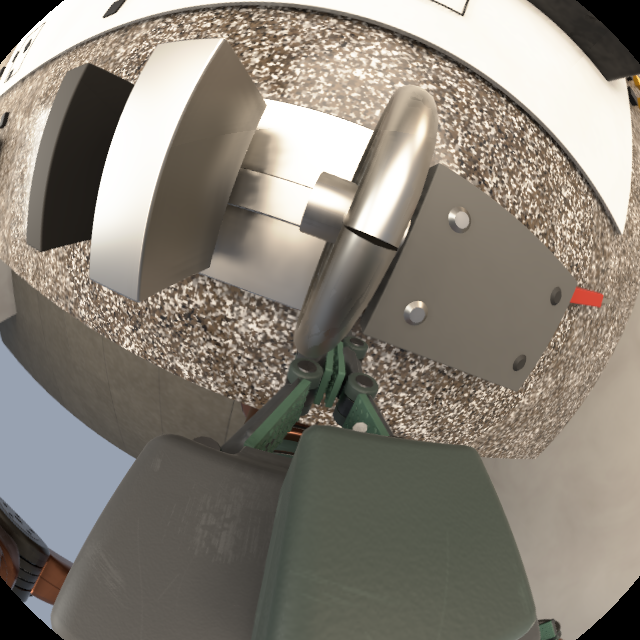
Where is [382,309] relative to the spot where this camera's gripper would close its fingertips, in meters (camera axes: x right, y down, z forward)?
(0.051, -0.024, 0.054)

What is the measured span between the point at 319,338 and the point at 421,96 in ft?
0.213

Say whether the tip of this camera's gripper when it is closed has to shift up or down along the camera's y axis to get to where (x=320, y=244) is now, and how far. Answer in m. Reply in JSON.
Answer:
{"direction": "up", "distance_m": 0.079}

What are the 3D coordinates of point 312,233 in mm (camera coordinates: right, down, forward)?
(-3, -32, 88)

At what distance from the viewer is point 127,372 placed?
1253mm

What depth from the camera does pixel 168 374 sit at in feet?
4.029

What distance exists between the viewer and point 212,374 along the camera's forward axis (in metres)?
0.323

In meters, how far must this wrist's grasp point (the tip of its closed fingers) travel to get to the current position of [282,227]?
0.106

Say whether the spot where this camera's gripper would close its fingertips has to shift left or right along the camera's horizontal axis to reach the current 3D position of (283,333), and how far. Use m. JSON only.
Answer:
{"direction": "left", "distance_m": 0.052}

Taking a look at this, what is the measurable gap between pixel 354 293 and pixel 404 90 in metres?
0.055

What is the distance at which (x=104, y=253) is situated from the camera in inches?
3.60

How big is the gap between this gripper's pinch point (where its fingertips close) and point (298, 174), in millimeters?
139

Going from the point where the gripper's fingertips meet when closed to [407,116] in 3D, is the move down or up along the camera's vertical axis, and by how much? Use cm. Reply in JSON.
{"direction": "up", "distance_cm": 5.5}

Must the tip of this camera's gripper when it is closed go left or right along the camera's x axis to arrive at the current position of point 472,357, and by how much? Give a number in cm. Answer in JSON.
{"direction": "right", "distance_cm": 16.6}

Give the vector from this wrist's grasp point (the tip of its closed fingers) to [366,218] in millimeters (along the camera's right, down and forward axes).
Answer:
(0, -32, -131)

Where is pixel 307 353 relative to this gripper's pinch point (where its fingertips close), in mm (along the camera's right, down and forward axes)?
(-11, -4, -99)

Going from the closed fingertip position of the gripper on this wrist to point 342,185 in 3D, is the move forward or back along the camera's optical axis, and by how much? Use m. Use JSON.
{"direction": "back", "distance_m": 0.094}

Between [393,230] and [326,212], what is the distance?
4.5 centimetres

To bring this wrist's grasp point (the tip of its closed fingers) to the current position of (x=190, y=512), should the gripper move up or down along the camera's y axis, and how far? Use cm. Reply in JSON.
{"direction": "down", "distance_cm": 1.8}

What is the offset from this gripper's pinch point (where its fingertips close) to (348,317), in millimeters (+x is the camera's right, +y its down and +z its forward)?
(-2, -15, -119)
